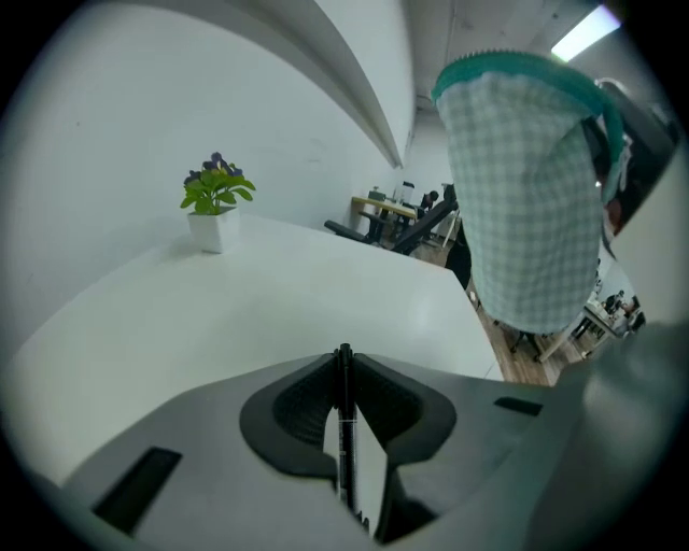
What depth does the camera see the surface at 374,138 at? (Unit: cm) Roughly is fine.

139

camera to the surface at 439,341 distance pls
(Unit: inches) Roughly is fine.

7

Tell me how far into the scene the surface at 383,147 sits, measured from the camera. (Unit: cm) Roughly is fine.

181

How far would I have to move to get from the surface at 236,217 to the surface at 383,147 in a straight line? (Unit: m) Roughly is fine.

2.36

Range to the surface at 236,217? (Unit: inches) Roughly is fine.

10

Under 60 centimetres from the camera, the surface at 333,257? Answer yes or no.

yes

